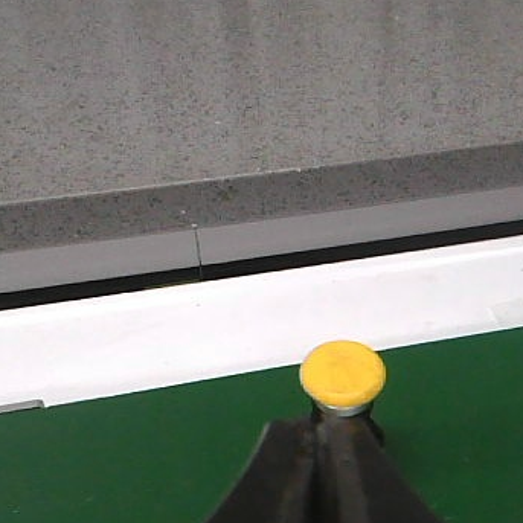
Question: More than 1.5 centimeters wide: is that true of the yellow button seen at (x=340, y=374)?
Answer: Yep.

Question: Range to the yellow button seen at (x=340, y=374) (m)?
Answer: Roughly 0.311 meters.

